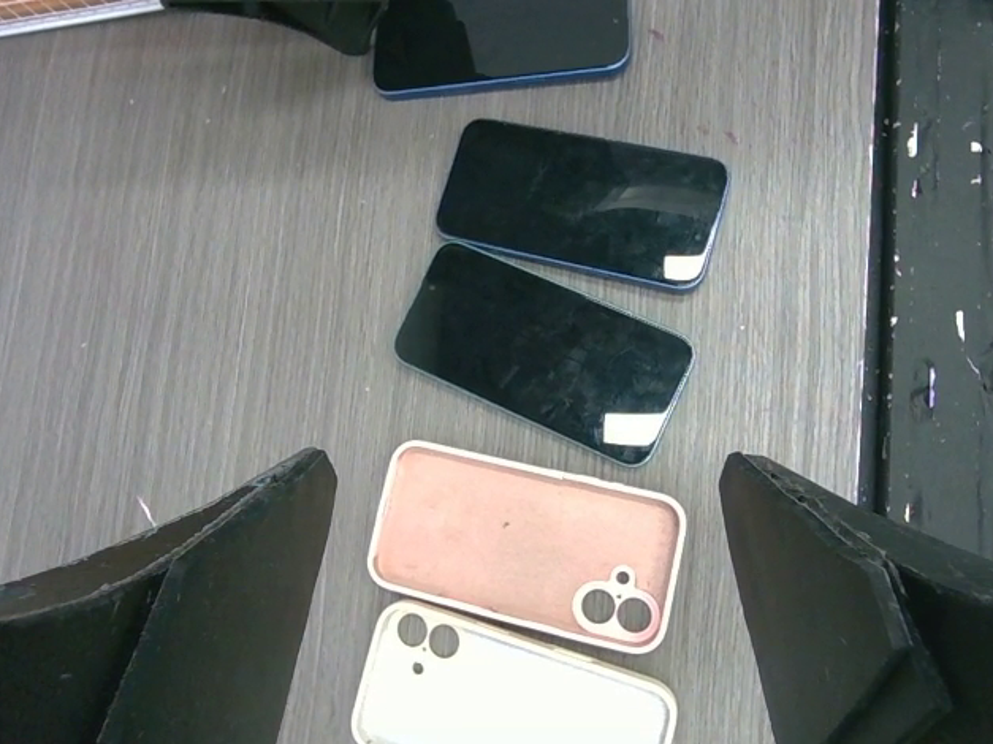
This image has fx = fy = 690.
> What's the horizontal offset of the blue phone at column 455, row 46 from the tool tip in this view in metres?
0.05 meters to the left
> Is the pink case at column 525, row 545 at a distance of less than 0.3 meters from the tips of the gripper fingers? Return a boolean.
true
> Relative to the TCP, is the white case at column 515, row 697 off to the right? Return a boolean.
false
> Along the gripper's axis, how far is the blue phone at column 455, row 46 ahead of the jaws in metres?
0.31 meters
